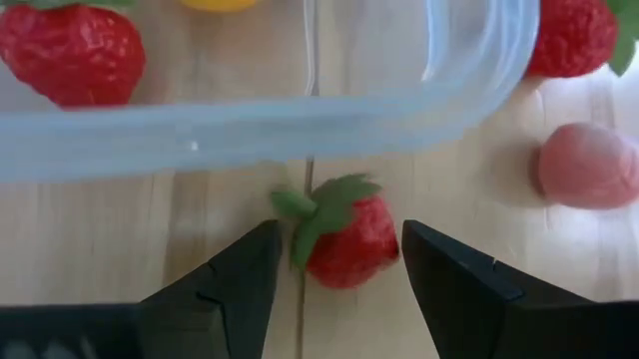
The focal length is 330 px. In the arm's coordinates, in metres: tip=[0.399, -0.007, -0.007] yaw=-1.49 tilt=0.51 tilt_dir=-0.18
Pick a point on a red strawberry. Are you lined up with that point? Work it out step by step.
Red strawberry: pixel (72, 50)
Going straight down, the gripper lands at: (349, 235)
Gap right in the image: about -0.074 m
Gap up in the image: about 0.045 m
Image right, in the arm's axes = (cos(yaw), sin(yaw)) = (cos(-1.49), sin(-1.49)) = (0.081, -0.997)
Image up, in the arm's axes = (-sin(yaw), cos(yaw)) = (0.997, 0.081)
Move = gap right * image right + gap up * image up = -0.074 * (0.081, -0.997) + 0.045 * (0.997, 0.081) = (0.039, 0.077) m
New position = tip + move = (0.399, -0.007) + (0.039, 0.077) = (0.438, 0.070) m
Length of the move = sqrt(0.039^2 + 0.077^2) = 0.086 m
Lined up (within 0.02 m)? 0.086 >= 0.02, so no
